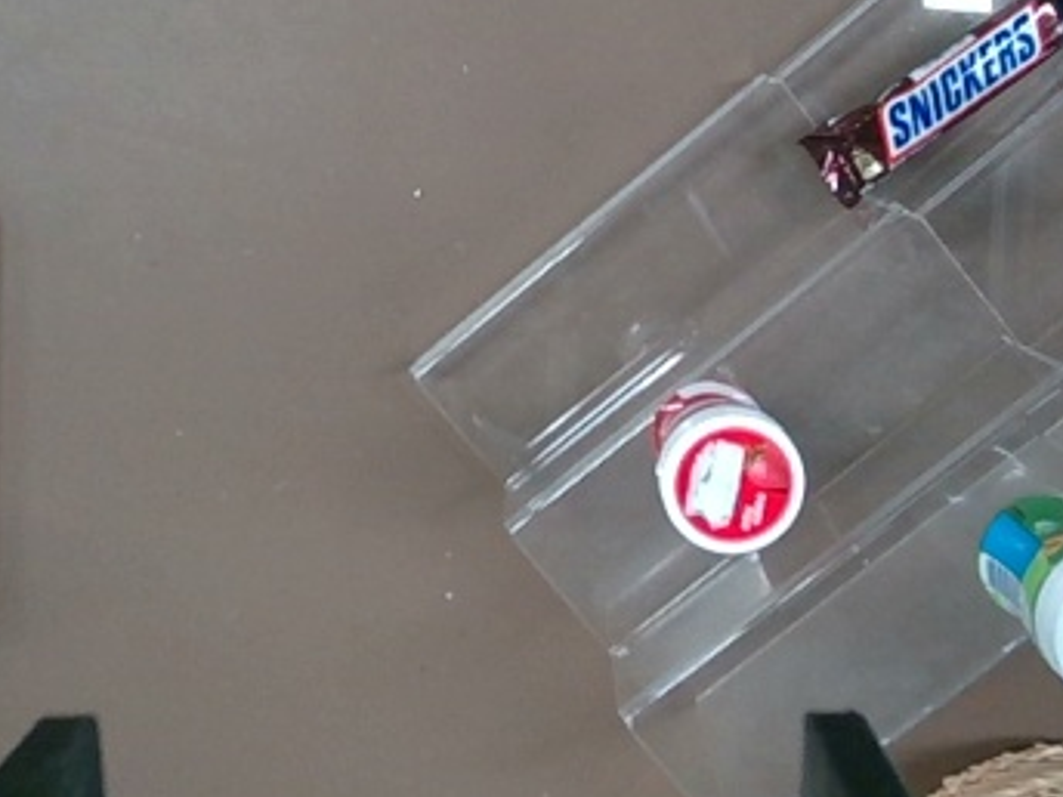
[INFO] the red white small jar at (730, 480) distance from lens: 0.407 meters.
